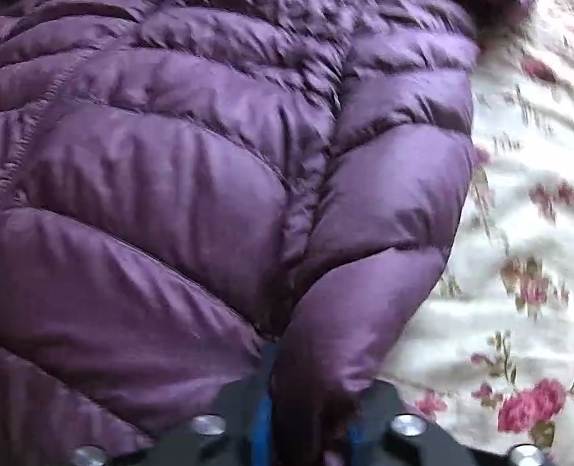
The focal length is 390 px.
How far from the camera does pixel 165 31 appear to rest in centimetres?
19.1

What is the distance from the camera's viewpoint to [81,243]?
118 millimetres

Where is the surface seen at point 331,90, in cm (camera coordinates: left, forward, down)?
(-1.9, 16.4, -6.2)

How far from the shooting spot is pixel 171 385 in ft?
0.347

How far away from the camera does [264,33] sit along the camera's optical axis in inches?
7.30

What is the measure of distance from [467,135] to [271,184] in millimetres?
82

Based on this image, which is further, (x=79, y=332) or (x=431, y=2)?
(x=431, y=2)

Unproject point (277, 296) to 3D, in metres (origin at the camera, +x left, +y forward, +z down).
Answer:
(0.003, 0.126, 0.020)

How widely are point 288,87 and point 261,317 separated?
3.86 inches

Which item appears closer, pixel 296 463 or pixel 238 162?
pixel 296 463

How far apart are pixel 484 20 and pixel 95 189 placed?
0.843ft

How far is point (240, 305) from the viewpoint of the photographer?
123 millimetres

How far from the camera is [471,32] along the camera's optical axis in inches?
7.66

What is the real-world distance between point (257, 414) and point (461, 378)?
3.27 inches

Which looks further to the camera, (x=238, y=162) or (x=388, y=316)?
(x=238, y=162)

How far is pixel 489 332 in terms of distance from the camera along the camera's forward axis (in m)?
0.131

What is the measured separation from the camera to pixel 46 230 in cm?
12.0

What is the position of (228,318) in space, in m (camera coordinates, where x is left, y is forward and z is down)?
(0.018, 0.118, 0.026)

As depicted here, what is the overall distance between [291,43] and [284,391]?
161 mm

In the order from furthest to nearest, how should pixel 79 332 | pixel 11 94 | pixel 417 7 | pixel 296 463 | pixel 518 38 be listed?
pixel 518 38
pixel 417 7
pixel 11 94
pixel 79 332
pixel 296 463

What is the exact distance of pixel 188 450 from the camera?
0.214 feet

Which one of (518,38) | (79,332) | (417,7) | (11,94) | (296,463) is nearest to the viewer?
(296,463)

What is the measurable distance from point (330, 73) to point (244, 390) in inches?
5.51
